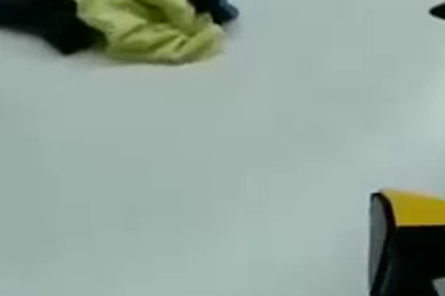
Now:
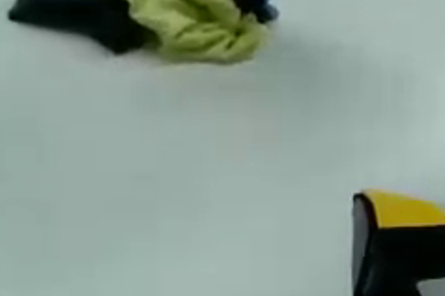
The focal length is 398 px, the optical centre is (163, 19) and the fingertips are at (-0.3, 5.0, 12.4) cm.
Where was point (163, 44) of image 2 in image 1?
[110, 44]
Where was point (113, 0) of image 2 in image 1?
[61, 1]
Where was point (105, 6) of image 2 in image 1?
[54, 7]
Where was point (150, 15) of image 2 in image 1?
[98, 16]
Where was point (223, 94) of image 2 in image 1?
[176, 95]
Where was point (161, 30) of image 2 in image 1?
[108, 31]
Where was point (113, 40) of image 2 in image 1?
[62, 41]
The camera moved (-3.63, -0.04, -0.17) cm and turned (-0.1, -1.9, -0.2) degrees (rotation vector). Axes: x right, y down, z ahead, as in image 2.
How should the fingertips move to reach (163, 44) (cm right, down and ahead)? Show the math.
Same point in image 1: (110, 44)
Lens distortion: small
With the camera's turn undone = (110, 44) rotated by (0.1, 1.9, 0.2) degrees = (123, 43)
Disparity in x = 123 - 163 = -40 px
Pixels from centre = 123 - 163 = -40 px
Depth = (focal length * move right - pixels from centre * move ahead) / disparity = (398 * (-3.63) - (-40) * (-0.17)) / (-40) = (-1444.74 - 6.8) / (-40) = -1451.54 / (-40) = 36.3 cm
Right of the camera = (x - centre x) * depth / focal length = (163 - 163) * 36.3 / 398 = 0.0 cm
Down from the camera = (y - centre y) * depth / focal length = (44 - 19) * 36.3 / 398 = 2.3 cm
Offset = (right, down, depth) - fingertips = (0.0, 2.3, 36.3) - (-0.3, 5.0, 12.4) = (0.3, -2.7, 23.9) cm
Would the fingertips close on that exact spot? no
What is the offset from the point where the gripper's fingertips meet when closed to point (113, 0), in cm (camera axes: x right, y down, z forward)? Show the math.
Same point in image 1: (61, 1)
Lens distortion: small
With the camera's turn undone = (61, 1) rotated by (0.1, 1.9, 0.2) degrees = (75, 0)
Disparity in x = 75 - 113 = -38 px
Pixels from centre = 75 - 163 = -88 px
Depth = (focal length * move right - pixels from centre * move ahead) / disparity = (398 * (-3.63) - (-88) * (-0.17)) / (-38) = (-1444.74 - 14.96) / (-38) = -1459.7 / (-38) = 38.4 cm
Right of the camera = (x - centre x) * depth / focal length = (113 - 163) * 38.4 / 398 = -4.8 cm
Down from the camera = (y - centre y) * depth / focal length = (0 - 19) * 38.4 / 398 = -1.8 cm
Offset = (right, down, depth) - fingertips = (-4.8, -1.8, 38.4) - (-0.3, 5.0, 12.4) = (-4.5, -6.8, 26.0) cm
Would the fingertips close on that exact spot? no
